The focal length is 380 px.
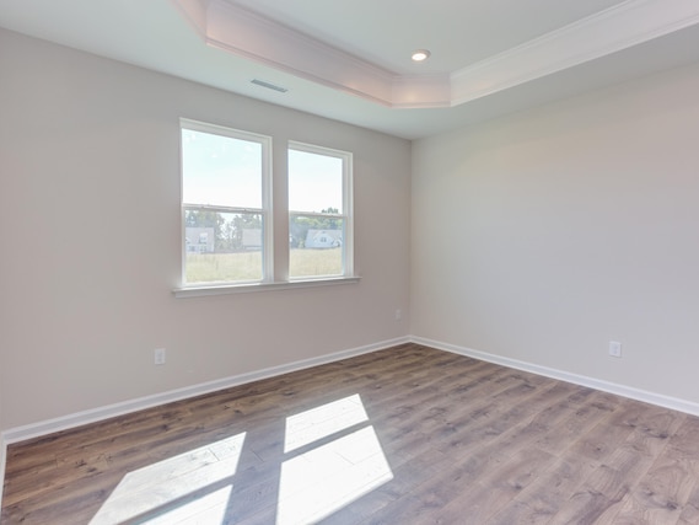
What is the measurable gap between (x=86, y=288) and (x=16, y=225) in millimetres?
545

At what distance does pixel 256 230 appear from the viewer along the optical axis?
3.54 meters

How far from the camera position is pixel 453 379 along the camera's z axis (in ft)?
11.6

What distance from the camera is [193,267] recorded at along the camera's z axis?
3.17m

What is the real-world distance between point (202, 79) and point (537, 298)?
3.52m

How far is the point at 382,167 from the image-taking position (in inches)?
177

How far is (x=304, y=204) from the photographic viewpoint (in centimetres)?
389

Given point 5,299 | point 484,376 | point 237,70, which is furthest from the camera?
point 484,376

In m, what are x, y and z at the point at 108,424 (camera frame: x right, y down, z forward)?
(-1.64, 1.11, 2.64)

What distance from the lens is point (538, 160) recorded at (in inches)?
143

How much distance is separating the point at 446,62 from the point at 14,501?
4.02 m

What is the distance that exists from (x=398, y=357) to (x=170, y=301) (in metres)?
2.41

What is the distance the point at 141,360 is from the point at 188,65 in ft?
7.21

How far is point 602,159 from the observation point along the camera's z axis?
10.5 ft

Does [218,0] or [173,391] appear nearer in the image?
[218,0]

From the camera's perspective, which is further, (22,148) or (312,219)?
(312,219)

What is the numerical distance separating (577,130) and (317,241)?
2609mm

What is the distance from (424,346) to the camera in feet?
15.3

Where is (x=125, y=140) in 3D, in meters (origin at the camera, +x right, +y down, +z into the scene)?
(-1.61, -0.88, 2.78)

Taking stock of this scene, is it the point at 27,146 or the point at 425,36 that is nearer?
the point at 27,146

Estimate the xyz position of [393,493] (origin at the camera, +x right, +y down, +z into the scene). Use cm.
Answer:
(22, 116, 193)

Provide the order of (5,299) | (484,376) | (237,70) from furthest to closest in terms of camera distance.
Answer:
1. (484,376)
2. (237,70)
3. (5,299)

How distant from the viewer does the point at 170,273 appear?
9.87ft
